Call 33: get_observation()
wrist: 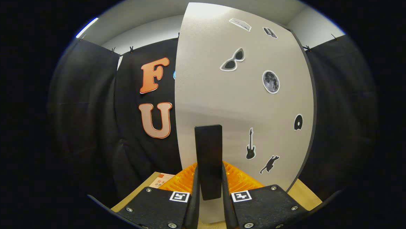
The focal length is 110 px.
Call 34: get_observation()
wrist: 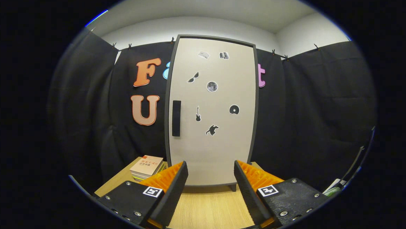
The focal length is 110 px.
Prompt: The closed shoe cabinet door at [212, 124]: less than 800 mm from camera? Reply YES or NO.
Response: YES

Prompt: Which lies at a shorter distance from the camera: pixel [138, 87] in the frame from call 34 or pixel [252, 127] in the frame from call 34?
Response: pixel [252, 127] in the frame from call 34

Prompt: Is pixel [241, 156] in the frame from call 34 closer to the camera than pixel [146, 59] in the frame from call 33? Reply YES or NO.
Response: YES

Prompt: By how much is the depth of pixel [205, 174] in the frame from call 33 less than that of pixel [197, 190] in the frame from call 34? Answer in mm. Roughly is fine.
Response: 279 mm

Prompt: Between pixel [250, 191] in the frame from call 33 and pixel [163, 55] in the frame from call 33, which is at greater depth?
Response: pixel [163, 55] in the frame from call 33

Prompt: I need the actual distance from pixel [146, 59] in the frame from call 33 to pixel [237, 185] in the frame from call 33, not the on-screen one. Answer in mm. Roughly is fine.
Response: 710 mm

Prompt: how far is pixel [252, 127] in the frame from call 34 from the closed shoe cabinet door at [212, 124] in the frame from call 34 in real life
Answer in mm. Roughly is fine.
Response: 146 mm

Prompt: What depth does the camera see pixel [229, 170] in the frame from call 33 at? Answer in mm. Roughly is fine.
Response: 114 mm

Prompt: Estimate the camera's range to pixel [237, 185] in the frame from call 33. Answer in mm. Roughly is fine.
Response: 81 mm

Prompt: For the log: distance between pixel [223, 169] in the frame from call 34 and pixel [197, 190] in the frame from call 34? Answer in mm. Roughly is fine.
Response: 191 mm

